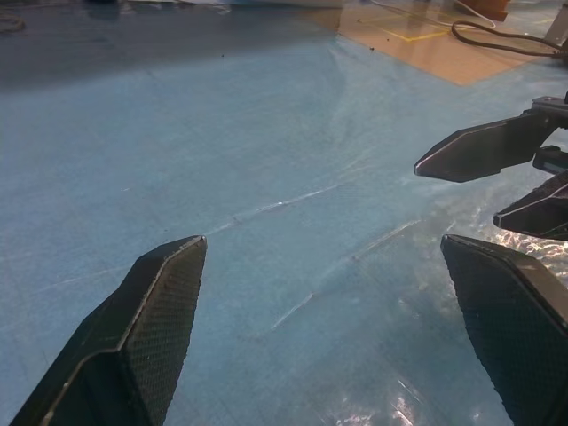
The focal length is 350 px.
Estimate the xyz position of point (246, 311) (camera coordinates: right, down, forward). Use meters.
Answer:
(-0.019, 0.047, 0.171)

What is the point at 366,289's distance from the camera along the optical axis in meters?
0.19

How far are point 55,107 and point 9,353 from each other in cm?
23.5

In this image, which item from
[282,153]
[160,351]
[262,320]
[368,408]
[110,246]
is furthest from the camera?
[282,153]

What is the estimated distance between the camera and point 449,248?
0.10 meters

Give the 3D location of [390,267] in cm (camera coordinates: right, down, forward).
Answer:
(6.1, 3.0, 20.2)

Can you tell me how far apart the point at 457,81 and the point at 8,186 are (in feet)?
1.68

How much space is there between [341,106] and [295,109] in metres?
0.05

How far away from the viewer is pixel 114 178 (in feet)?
0.77

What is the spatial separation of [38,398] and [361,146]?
0.29 m

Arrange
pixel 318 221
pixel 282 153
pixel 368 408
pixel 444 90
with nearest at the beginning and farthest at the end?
pixel 368 408, pixel 318 221, pixel 282 153, pixel 444 90

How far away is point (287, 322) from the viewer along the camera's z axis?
16.9 cm

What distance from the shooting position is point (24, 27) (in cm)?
44.4

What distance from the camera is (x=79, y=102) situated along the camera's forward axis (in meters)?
0.31

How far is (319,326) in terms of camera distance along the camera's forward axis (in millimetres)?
169

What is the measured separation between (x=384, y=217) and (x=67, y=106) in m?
0.29

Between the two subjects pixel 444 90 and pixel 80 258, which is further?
pixel 444 90

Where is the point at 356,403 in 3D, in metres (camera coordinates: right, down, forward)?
(0.030, 0.079, 0.145)

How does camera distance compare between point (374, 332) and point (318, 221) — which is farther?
point (318, 221)

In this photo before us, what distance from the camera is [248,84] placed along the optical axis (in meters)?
0.38

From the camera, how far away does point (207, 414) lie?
0.445 feet

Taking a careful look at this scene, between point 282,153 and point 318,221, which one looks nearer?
point 318,221

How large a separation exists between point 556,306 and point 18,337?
0.627ft
